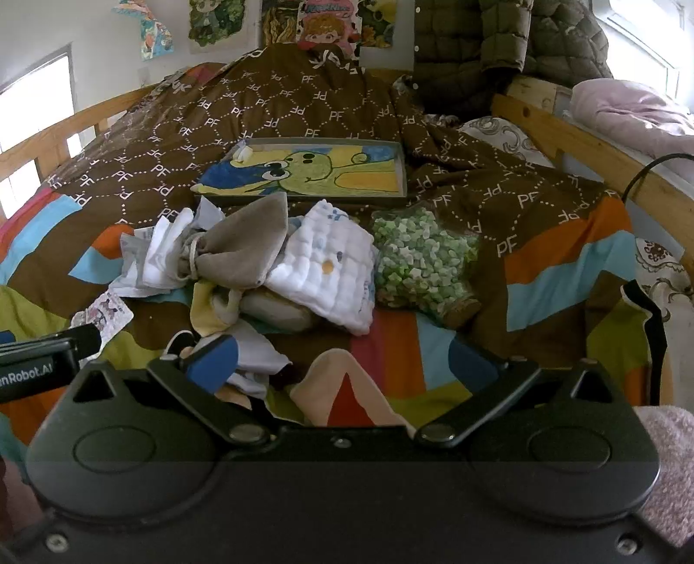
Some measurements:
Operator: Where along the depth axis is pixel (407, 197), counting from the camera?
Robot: 64 centimetres
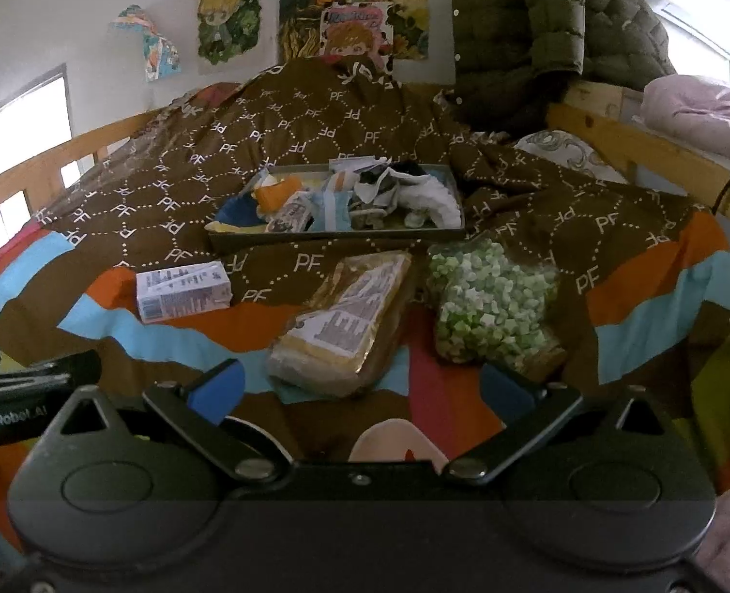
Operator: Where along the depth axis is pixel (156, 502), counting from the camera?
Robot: 4 centimetres
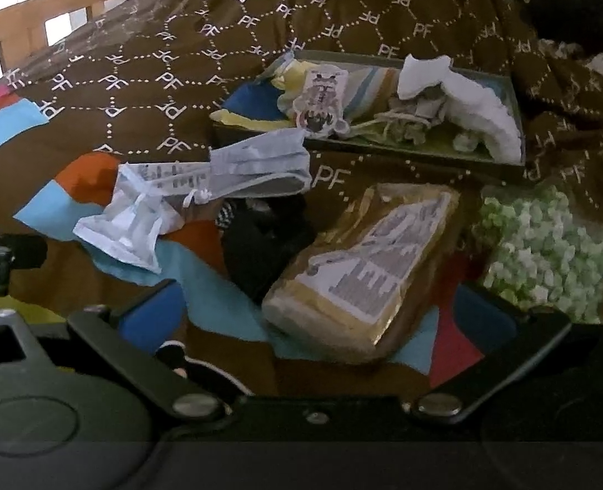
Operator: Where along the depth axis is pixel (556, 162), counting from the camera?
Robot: 37 centimetres
